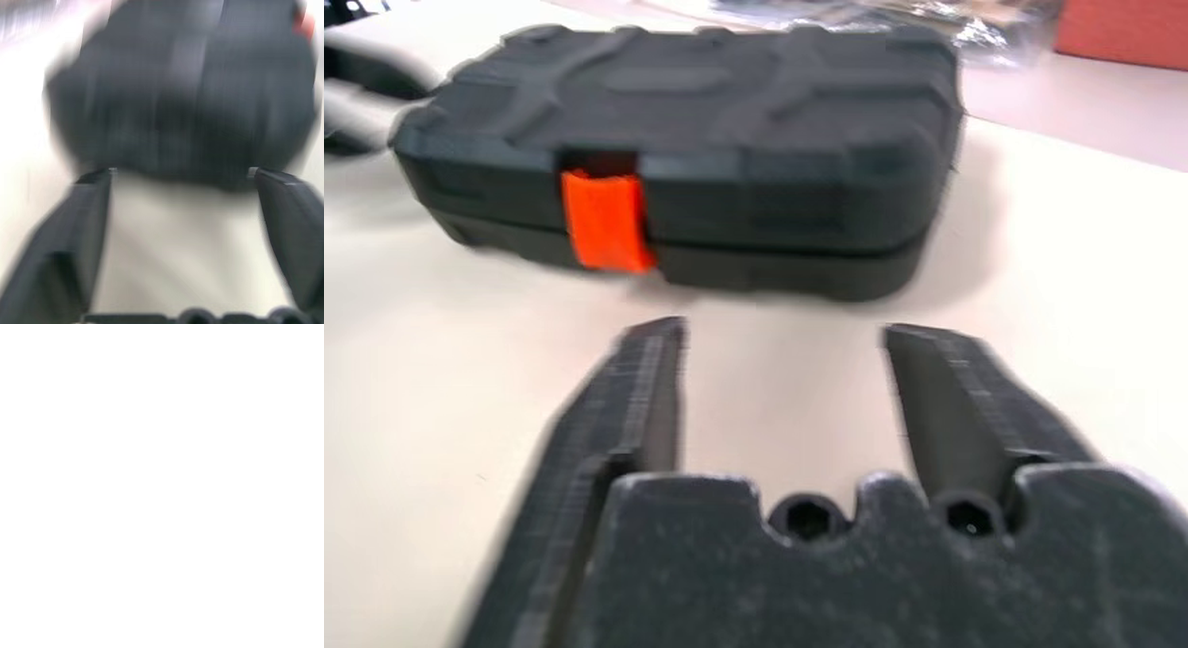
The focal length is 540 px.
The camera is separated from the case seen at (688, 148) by 17.6 cm.
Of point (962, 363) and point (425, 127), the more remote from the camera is point (425, 127).
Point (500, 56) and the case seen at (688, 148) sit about 14.9 cm from each other.
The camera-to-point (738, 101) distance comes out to 19.7 cm.
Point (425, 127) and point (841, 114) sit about 16.5 cm from each other.
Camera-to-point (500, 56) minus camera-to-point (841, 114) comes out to 7.2 cm.
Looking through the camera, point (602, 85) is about 22.5 cm away.
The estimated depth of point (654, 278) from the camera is 22.8 cm.
